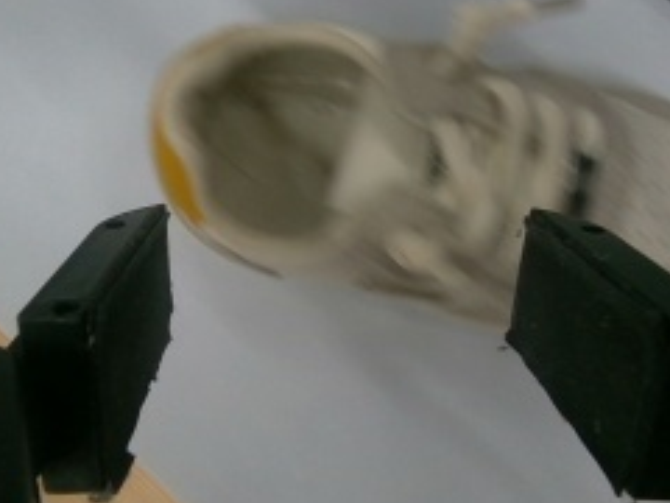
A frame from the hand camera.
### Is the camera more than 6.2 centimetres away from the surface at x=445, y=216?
yep

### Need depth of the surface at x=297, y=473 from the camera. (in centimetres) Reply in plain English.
Its depth is about 19.6 centimetres.

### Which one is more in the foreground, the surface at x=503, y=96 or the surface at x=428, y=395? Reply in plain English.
The surface at x=503, y=96 is closer.

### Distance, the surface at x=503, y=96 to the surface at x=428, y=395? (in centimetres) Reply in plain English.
Straight line: 10.0 centimetres.

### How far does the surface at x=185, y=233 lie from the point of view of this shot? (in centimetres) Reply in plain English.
It's roughly 19.3 centimetres from the lens.

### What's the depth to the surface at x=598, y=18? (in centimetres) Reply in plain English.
It's about 19.1 centimetres away.

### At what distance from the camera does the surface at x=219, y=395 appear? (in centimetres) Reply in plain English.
19.5 centimetres, roughly.

